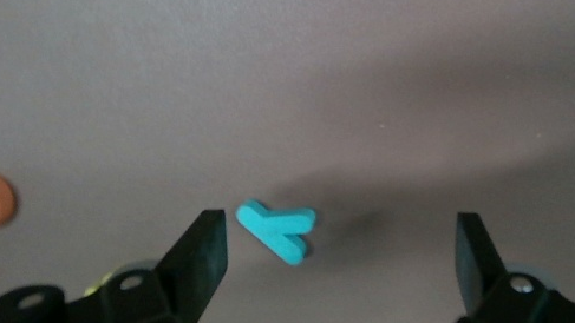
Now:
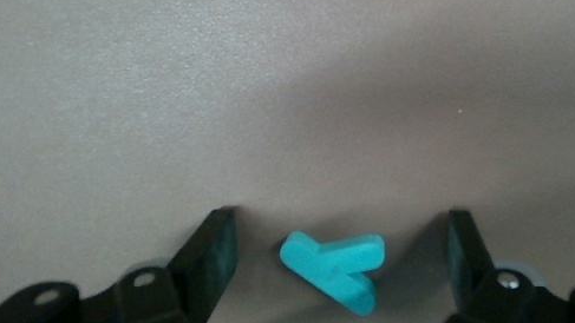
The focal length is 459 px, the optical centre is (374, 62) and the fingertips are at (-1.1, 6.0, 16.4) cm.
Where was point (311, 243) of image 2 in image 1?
[261, 209]
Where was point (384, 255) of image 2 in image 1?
[314, 222]
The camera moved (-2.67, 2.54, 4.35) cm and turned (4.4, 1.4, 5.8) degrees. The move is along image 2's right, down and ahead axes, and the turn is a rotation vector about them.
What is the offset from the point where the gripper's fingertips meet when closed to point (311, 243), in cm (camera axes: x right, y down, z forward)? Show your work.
Match in image 1: (261, 209)
Lens distortion: small
Corrected for the turn = (261, 209) rotated by (-4.4, -1.4, -5.8) degrees = (263, 262)
Disparity in x = 263 − 311 = -48 px
Pixels from centre = 263 − 374 = -111 px
Depth = (focal length × move right − pixels from centre × move ahead) ÷ disparity = (459 × (-2.67) − (-111) × 4.35) ÷ (-48) = (-1225.53 − (-482.85)) ÷ (-48) = -742.68 ÷ (-48) = 15.5 cm
Right of the camera = (x − centre x) × depth ÷ focal length = (311 − 374) × 15.5 ÷ 459 = -2.1 cm
Down from the camera = (y − centre y) × depth ÷ focal length = (243 − 62) × 15.5 ÷ 459 = 6.1 cm
From the fingertips = (right, down, depth) − fingertips = (-2.1, 6.1, 15.5) − (-1.1, 6.0, 16.4) = (-1.0, 0.1, -0.9) cm
Is that point where the fingertips would close? yes
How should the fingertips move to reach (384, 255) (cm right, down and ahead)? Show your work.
Match in image 1: (314, 222)
Lens distortion: small
Corrected for the turn = (314, 222) rotated by (-4.4, -1.4, -5.8) degrees = (319, 269)
Disparity in x = 319 − 384 = -65 px
Pixels from centre = 319 − 374 = -55 px
Depth = (focal length × move right − pixels from centre × move ahead) ÷ disparity = (459 × (-2.67) − (-55) × 4.35) ÷ (-65) = (-1225.53 − (-239.25)) ÷ (-65) = -986.28 ÷ (-65) = 15.2 cm
Right of the camera = (x − centre x) × depth ÷ focal length = (384 − 374) × 15.2 ÷ 459 = 0.3 cm
Down from the camera = (y − centre y) × depth ÷ focal length = (255 − 62) × 15.2 ÷ 459 = 6.4 cm
From the fingertips = (right, down, depth) − fingertips = (0.3, 6.4, 15.2) − (-1.1, 6.0, 16.4) = (1.4, 0.4, -1.2) cm
Is that point where the fingertips would close? yes
